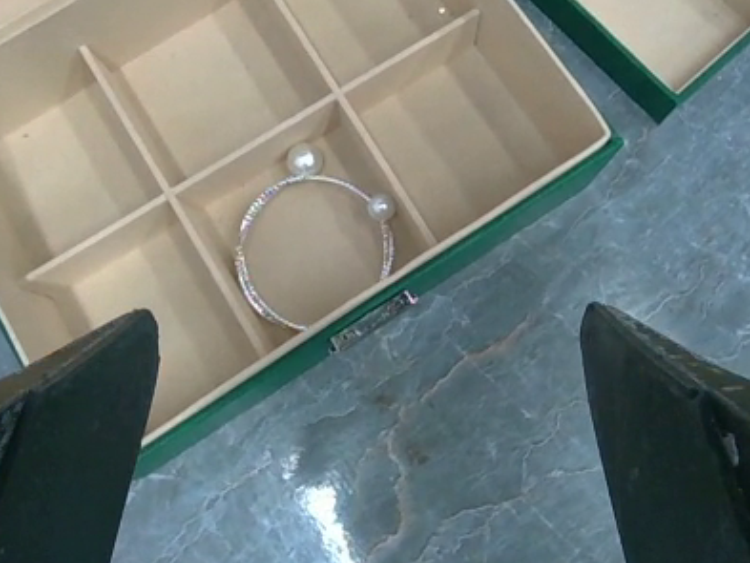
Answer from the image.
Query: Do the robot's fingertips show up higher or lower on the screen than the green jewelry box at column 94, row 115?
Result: lower
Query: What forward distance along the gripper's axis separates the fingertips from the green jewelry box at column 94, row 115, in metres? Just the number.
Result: 0.179
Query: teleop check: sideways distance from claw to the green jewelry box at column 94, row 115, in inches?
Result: left 5.0
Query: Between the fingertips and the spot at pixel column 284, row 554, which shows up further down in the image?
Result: the spot at pixel column 284, row 554
